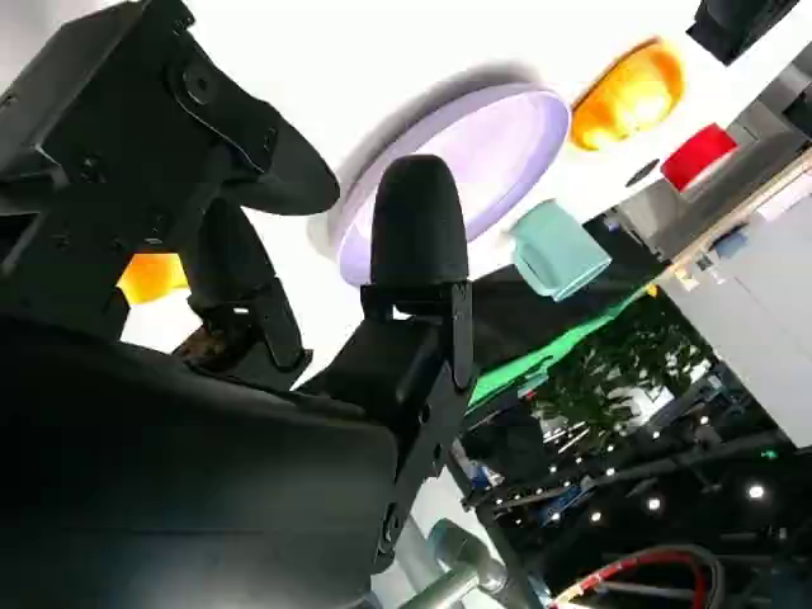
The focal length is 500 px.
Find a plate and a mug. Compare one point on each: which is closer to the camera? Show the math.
Plate: pixel (489, 145), depth ≈ 35.7 cm
Mug: pixel (558, 248), depth ≈ 54.2 cm
Compare the depths: 35.7 < 54.2
Closer: plate
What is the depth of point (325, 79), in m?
0.211
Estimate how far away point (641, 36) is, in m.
0.350
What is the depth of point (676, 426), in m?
4.233
